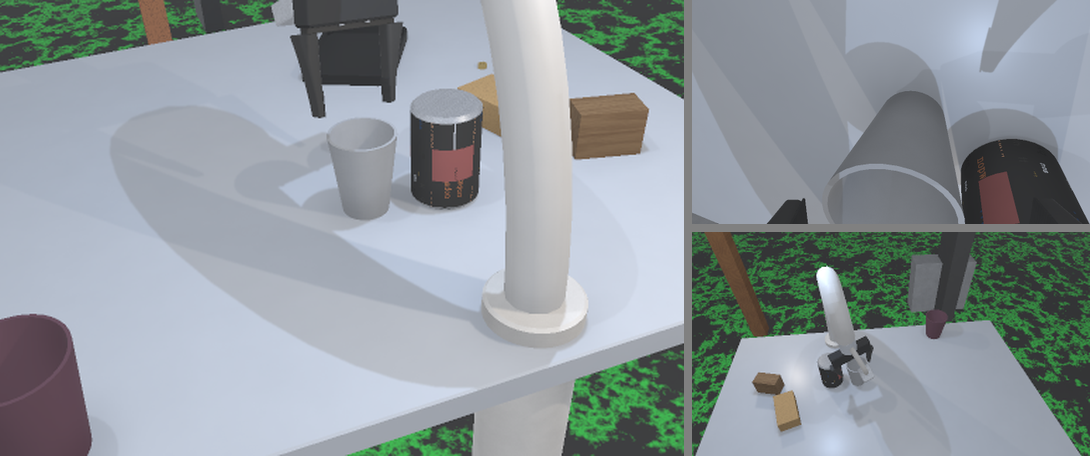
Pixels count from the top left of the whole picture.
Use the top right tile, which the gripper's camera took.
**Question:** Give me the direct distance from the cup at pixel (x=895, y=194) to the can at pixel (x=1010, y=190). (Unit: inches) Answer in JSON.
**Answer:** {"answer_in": 2.8}

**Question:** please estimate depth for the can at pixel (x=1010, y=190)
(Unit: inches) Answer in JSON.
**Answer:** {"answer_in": 6.2}

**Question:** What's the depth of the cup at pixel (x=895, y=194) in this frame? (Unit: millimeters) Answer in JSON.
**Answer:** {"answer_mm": 182}

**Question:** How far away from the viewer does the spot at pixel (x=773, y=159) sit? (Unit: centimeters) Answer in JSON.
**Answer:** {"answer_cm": 26.5}

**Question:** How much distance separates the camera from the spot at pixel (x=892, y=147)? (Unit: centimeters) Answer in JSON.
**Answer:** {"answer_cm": 12.6}

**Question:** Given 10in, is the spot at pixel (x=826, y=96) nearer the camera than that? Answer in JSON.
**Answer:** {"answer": true}

